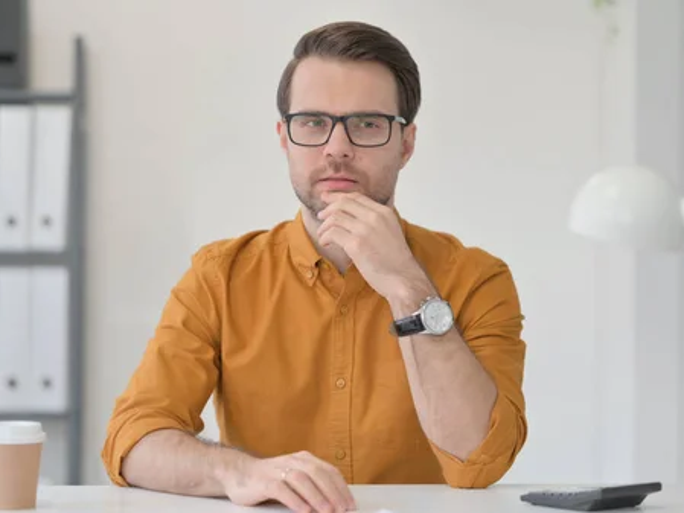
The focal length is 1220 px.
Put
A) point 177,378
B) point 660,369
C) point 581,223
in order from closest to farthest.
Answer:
point 581,223
point 177,378
point 660,369

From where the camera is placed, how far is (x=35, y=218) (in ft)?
10.6

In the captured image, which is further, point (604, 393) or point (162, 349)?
point (604, 393)

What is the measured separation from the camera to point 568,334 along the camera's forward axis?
344 cm

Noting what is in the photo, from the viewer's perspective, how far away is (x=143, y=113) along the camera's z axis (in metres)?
3.40

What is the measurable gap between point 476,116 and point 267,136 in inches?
23.4

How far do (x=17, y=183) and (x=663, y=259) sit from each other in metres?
1.72

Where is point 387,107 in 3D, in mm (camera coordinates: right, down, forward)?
(81, -263, 2149)

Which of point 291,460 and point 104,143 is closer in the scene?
point 291,460

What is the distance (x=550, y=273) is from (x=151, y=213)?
1.14 meters

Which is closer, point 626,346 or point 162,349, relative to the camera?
point 162,349

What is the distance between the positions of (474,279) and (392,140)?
28 cm

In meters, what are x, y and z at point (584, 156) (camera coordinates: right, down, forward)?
(0.69, -0.28, 3.46)

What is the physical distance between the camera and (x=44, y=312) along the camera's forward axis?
325cm

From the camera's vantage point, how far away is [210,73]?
11.2ft

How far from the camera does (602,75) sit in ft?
11.3

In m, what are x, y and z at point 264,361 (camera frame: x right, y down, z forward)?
(-0.13, 0.18, 2.08)

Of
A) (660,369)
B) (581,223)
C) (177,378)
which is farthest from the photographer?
(660,369)

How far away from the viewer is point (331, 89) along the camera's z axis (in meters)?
2.12

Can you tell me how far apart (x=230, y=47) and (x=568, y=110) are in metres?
0.97

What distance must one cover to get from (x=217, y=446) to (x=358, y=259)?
15.5 inches

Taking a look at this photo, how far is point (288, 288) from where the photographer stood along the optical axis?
7.02 ft

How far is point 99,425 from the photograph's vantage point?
133 inches
